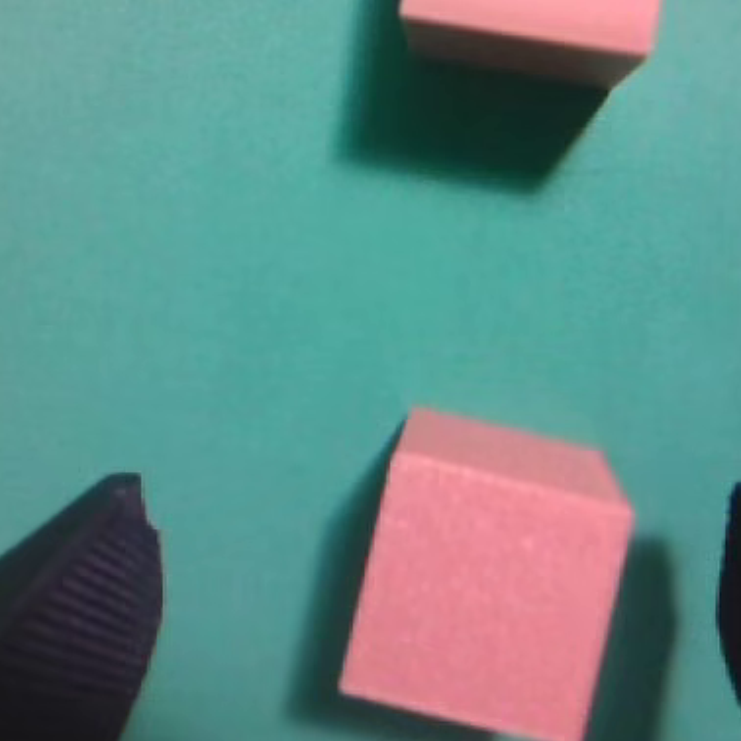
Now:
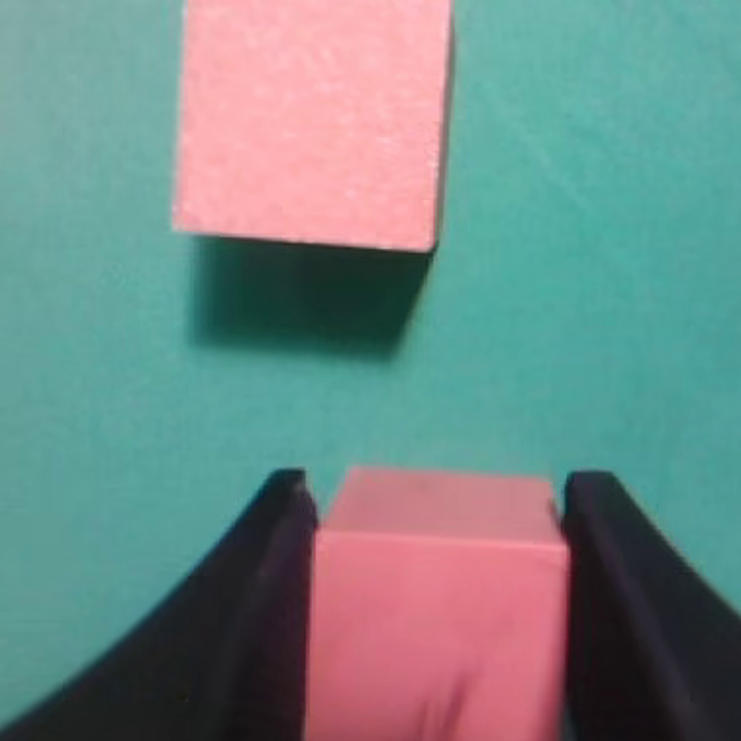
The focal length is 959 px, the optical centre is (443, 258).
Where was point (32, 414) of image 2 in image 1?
[618, 353]
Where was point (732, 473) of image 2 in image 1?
out of view
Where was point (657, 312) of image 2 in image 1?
out of view
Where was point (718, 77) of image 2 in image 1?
out of view
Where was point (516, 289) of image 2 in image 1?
out of view
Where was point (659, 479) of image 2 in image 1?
out of view
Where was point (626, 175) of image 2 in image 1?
out of view
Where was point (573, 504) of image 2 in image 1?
on the gripper
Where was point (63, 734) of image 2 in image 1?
on the gripper
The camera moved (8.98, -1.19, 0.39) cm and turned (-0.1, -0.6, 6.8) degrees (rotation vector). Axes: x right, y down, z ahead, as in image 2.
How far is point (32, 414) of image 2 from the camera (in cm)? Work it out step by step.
In image 1: (618, 353)
Lens distortion: small
With the camera's turn undone = (618, 353) rotated by (0.1, 0.6, -6.8) degrees = (638, 329)
Parallax in x = 638 - 32 = 606 px
Pixels from centre = 638 - 443 = 195 px
Depth = (focal length * move right - pixels from centre * move ahead) / parallax = (959 * 8.98 - 195 * 0.39) / 606 = (8611.82 - 76.05) / 606 = 8535.77 / 606 = 14.1 cm
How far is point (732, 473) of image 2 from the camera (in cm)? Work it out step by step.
In image 1: out of view, so can't triangulate
Depth by eye ~ 14.2 cm
